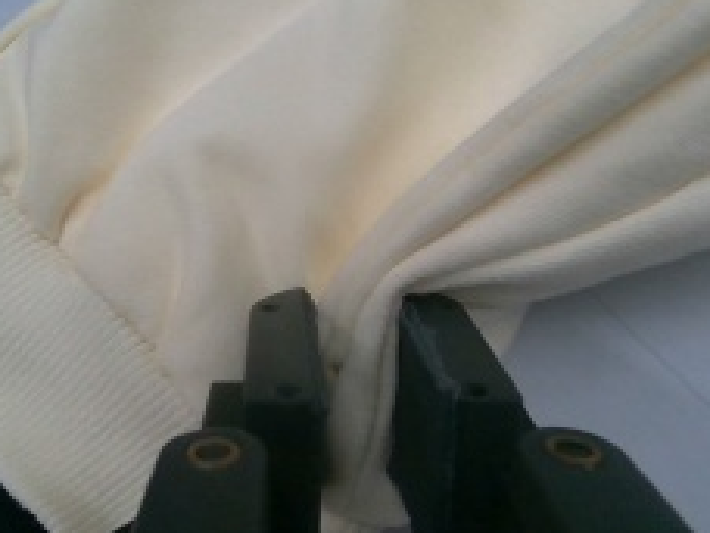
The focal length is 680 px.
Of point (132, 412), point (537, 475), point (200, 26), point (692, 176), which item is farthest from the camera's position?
point (200, 26)

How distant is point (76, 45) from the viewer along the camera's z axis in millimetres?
139

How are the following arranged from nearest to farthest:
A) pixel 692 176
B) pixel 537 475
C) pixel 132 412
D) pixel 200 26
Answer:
pixel 537 475 → pixel 692 176 → pixel 132 412 → pixel 200 26

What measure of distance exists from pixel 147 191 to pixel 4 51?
0.063m

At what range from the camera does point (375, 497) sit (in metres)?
0.094

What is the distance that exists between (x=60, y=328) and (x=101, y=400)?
17 millimetres

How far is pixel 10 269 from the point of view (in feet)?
0.425

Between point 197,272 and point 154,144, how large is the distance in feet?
0.095

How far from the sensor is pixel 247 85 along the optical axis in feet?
0.421

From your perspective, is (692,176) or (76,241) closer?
(692,176)

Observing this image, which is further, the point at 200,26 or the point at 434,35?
the point at 200,26

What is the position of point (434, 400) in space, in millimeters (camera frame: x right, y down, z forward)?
(9, 15, 77)

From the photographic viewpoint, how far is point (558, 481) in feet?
0.214

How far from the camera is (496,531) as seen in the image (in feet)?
0.246

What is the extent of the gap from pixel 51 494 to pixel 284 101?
82 millimetres

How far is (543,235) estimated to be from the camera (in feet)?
0.304

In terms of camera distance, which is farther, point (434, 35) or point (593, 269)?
point (434, 35)

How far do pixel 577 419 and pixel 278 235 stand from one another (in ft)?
0.192

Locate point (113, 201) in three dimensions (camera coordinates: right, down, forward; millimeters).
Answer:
(-47, -13, 129)

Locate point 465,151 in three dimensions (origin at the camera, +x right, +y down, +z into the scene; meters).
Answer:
(0.014, -0.015, 0.093)

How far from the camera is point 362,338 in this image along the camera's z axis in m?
0.095

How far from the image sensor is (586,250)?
3.65 inches

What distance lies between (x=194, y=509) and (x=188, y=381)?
0.194 feet
